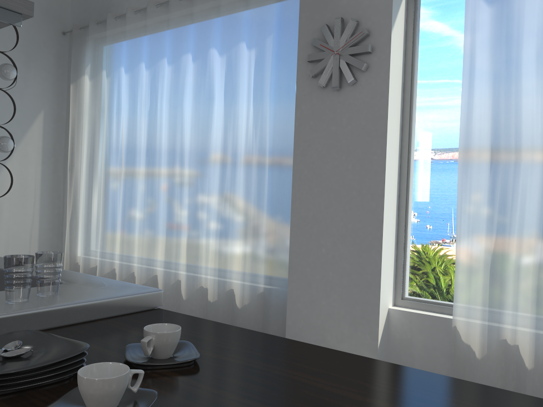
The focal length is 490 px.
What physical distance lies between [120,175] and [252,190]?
178cm

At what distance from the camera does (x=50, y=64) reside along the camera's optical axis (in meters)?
5.66

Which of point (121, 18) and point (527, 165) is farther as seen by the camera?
point (121, 18)

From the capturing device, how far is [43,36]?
18.3ft

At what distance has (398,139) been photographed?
3.45 m

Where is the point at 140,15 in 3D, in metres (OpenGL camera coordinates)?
(-1.33, 1.90, -5.00)

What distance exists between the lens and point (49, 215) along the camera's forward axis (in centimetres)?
571

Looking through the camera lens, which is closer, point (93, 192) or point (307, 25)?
point (307, 25)

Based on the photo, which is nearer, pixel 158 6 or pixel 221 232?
pixel 221 232

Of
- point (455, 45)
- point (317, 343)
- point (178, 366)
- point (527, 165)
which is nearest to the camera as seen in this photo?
point (178, 366)

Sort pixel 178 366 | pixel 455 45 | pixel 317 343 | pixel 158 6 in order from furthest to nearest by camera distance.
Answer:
pixel 158 6
pixel 317 343
pixel 455 45
pixel 178 366

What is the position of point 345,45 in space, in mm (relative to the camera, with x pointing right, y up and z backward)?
(515, 1100, -3435)

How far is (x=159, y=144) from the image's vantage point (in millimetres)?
4783

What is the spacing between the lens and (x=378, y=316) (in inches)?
130

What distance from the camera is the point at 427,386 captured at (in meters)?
0.95

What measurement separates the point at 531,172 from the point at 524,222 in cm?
29

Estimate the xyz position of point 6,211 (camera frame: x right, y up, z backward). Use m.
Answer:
(-2.85, -0.08, -5.32)

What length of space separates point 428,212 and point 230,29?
2.28 meters

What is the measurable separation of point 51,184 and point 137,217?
58.1 inches

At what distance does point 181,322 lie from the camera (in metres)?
1.36

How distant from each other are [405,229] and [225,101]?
6.09ft

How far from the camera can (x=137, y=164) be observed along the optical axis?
498cm

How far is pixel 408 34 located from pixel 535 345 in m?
2.19
